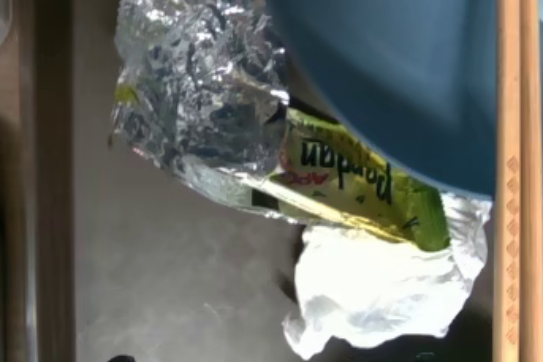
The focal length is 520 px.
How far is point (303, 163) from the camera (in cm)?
18.4
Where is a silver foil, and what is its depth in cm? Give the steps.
Location: (200, 95)
Opposite edges: (122, 59), (283, 63)
Size in pixels = √((283 − 122)² + (63 − 59)²) = 161 px
Real size ≈ 5.9 cm
Depth = focal length × real size ÷ size in pixels = 520 × 5.9 ÷ 161 = 19.1 cm
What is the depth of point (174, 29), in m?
0.18
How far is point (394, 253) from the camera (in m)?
0.19
